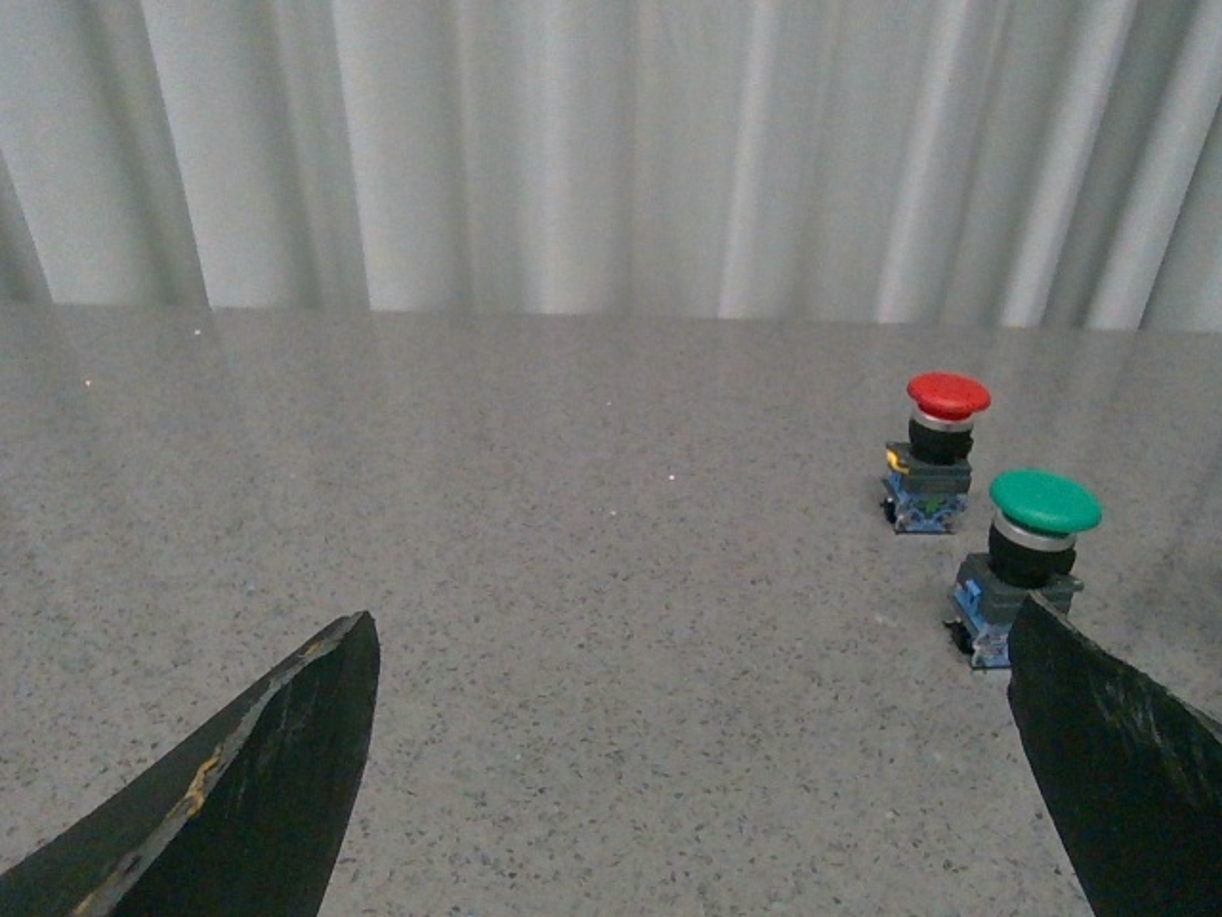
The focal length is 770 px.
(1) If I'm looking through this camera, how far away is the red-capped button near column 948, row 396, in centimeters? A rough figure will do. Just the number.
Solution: 36
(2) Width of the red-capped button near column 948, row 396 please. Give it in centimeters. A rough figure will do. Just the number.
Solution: 3
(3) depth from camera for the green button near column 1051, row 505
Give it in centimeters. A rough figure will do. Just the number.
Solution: 28
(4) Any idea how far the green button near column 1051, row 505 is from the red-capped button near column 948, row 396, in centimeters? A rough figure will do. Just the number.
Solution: 9
